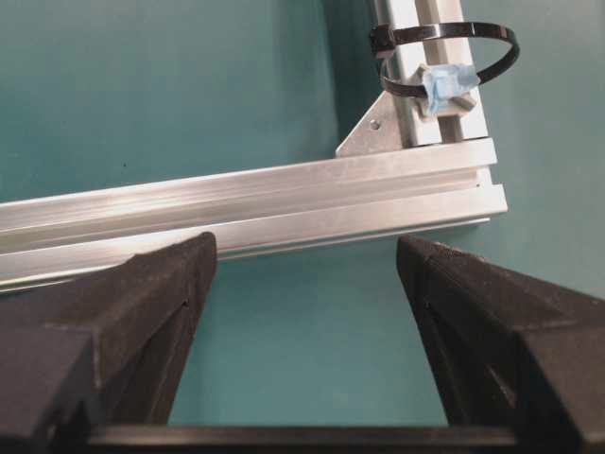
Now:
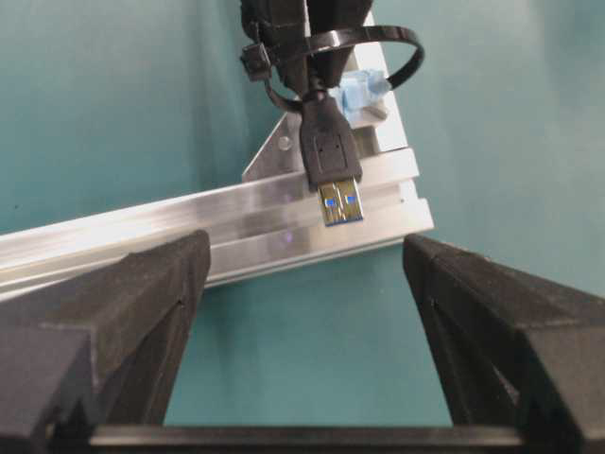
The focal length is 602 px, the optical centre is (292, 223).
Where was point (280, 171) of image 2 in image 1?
[369, 149]
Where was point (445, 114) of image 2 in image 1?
[518, 113]
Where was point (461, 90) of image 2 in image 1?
[535, 91]
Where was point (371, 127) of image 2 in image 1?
[457, 116]
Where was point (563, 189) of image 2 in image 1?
out of view
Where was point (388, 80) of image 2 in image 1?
[478, 75]
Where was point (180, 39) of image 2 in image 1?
[280, 22]
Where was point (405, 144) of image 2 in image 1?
[486, 134]
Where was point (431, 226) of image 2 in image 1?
[505, 209]
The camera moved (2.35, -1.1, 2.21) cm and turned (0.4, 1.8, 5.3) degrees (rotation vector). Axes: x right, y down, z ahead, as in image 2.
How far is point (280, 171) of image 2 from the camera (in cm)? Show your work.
Same point in image 1: (369, 149)
Lens distortion: small
With the camera's turn undone = (369, 149) rotated by (-0.4, -1.8, -5.3) degrees = (343, 148)
Parallax in x = 343 − 280 = 63 px
Pixels from centre = 343 − 292 = 51 px
Depth = (focal length × move right − pixels from centre × move ahead) / parallax = (602 × 2.35 − 51 × 2.21) / 63 = (1414.7 − 112.71) / 63 = 1301.99 / 63 = 20.7 cm
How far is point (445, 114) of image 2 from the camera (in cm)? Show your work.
Same point in image 1: (518, 113)
Lens distortion: small
With the camera's turn undone = (518, 113) rotated by (-0.4, -1.8, -5.3) degrees = (486, 99)
Parallax in x = 486 − 445 = 41 px
Pixels from centre = 486 − 292 = 194 px
Depth = (focal length × move right − pixels from centre × move ahead) / parallax = (602 × 2.35 − 194 × 2.21) / 41 = (1414.7 − 428.74) / 41 = 985.96 / 41 = 24.0 cm
